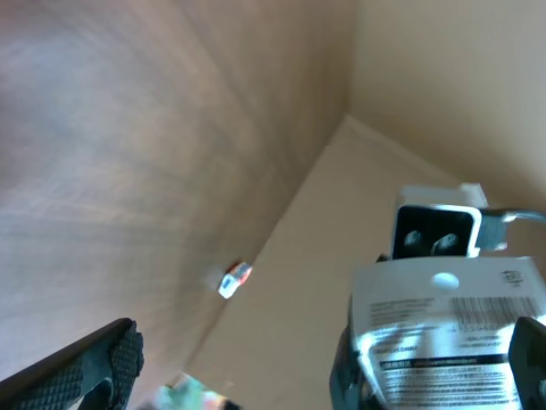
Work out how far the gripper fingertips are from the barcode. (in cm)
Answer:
Approximately 6.6 centimetres.
